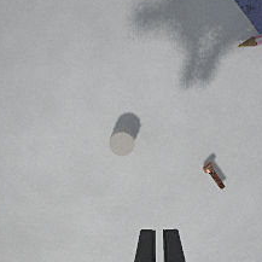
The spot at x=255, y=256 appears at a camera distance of 10.2 in.
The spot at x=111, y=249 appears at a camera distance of 9.7 in.
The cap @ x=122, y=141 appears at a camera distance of 7.6 in.
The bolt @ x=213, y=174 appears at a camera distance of 8.2 in.
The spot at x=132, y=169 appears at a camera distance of 8.5 in.
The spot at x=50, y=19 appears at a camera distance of 6.9 in.
